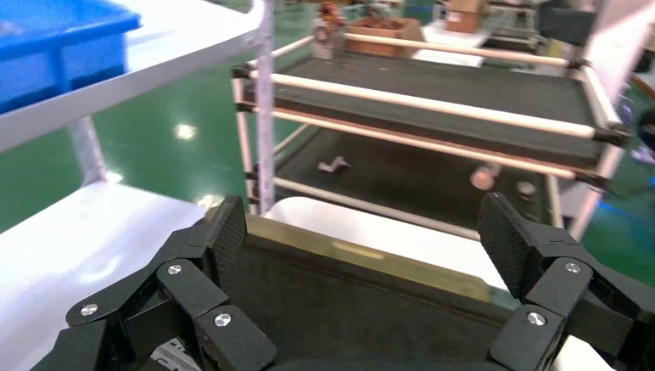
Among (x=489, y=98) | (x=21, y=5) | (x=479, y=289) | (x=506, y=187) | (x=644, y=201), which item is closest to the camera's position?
(x=21, y=5)

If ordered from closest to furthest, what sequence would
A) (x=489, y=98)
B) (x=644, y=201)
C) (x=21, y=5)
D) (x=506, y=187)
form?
(x=21, y=5), (x=489, y=98), (x=506, y=187), (x=644, y=201)

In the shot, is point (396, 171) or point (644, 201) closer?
point (396, 171)

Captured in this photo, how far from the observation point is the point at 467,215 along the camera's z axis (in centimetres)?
137.8

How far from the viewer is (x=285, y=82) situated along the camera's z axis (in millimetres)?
1136

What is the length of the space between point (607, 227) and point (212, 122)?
107.97 inches

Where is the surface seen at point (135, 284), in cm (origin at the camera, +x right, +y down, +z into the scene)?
(-5.4, 2.8, 10.5)

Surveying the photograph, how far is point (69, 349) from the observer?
0.08 m

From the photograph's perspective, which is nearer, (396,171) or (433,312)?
(433,312)

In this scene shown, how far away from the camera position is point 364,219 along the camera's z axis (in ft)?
2.24

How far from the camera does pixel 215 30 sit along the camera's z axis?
55.4 centimetres

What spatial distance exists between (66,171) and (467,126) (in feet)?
8.05

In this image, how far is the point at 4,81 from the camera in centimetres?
27.0

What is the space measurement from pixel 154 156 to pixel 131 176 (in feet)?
0.75

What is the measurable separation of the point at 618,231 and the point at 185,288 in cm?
252.8

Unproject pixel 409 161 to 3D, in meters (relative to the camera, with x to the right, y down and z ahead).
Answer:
(0.363, -0.105, 1.623)

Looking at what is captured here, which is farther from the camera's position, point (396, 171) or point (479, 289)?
point (396, 171)

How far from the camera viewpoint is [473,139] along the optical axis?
3.205ft

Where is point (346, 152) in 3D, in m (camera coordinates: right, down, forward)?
(0.085, -0.145, 1.616)

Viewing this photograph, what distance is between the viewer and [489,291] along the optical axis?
49.0cm

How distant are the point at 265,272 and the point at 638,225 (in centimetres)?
243.7

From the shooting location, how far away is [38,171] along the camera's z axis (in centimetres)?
235.8

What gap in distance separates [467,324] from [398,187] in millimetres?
1030
